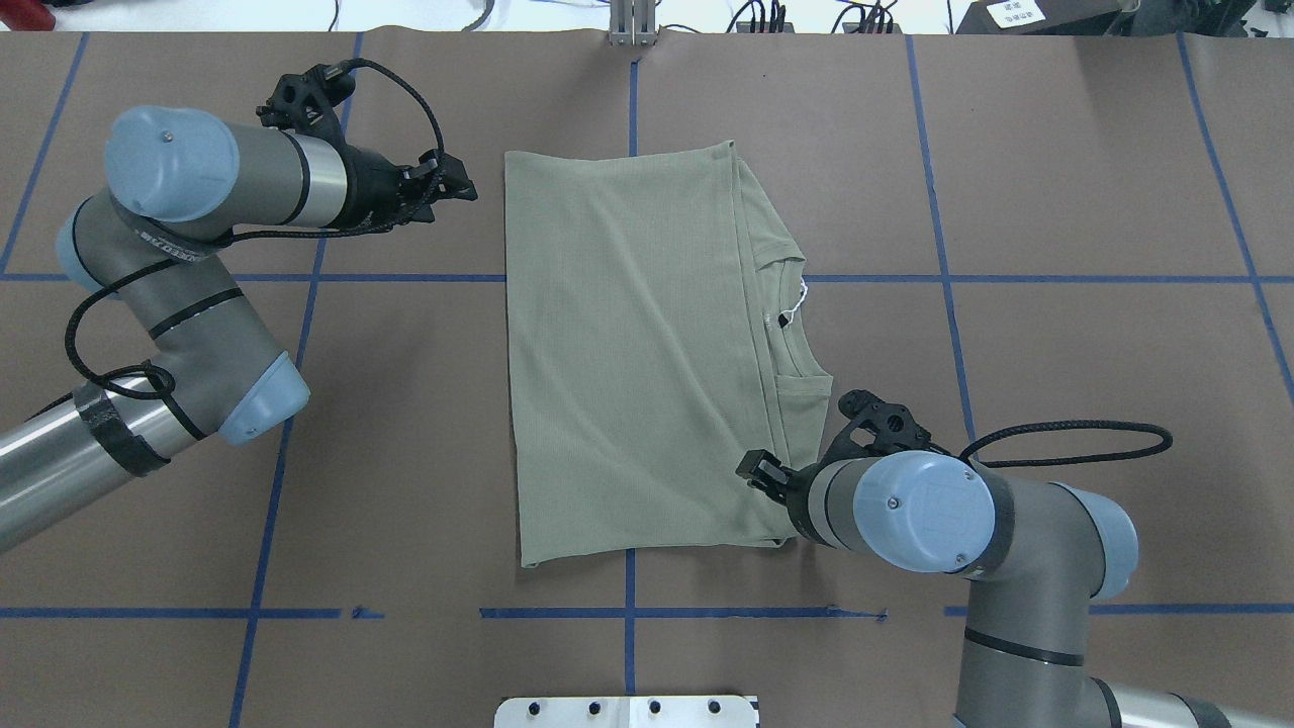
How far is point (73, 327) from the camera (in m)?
0.860
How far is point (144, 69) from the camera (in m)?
1.016
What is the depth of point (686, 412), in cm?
82.9
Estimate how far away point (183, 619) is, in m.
0.747
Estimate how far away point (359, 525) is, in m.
0.789
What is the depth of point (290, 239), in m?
0.910
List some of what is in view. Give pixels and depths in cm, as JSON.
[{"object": "red water bottle", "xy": [18, 15], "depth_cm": 112.1}, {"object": "aluminium frame post", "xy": [631, 22], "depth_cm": 99.1}]
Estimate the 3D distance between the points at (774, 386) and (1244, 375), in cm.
57.6
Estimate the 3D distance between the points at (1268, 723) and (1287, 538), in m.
0.462
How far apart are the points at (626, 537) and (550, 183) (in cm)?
46.5
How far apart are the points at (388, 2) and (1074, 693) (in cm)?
131.8
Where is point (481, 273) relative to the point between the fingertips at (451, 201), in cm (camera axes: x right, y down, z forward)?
0.3, 6.2, 12.6
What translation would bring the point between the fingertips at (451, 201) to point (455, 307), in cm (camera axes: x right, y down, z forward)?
-2.7, 10.7, 11.3
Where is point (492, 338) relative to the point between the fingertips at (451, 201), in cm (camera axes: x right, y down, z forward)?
2.5, 14.6, 9.3
